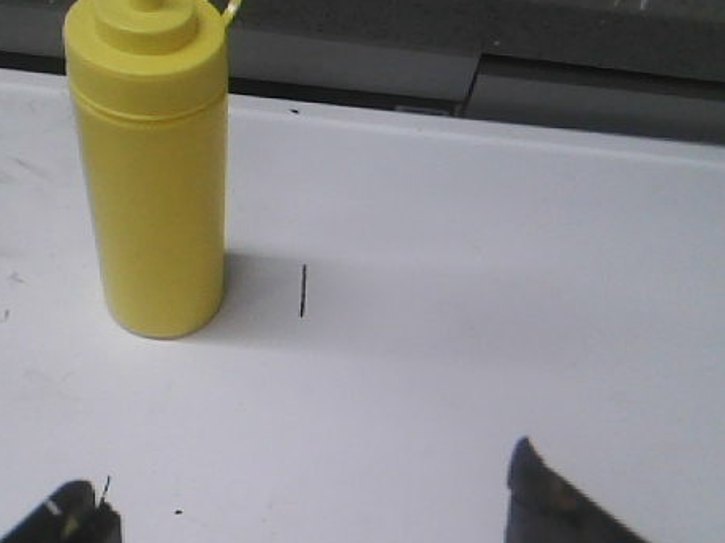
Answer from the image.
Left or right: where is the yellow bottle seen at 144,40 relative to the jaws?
Left
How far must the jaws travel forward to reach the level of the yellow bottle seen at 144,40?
About 19.5cm
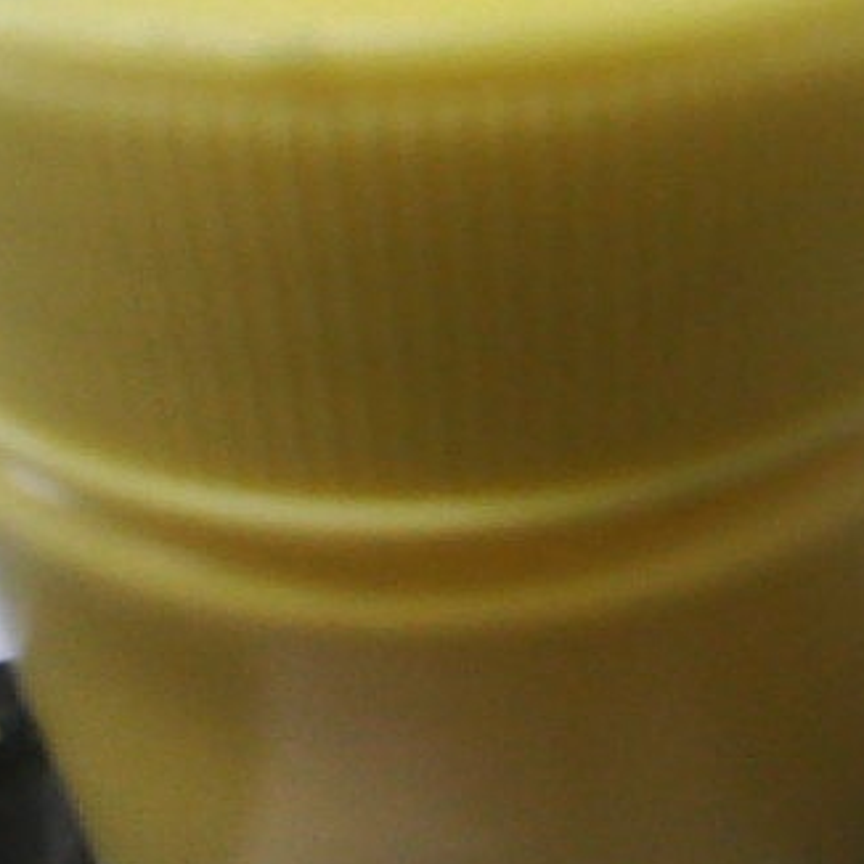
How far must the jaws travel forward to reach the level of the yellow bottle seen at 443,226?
About 1.5cm
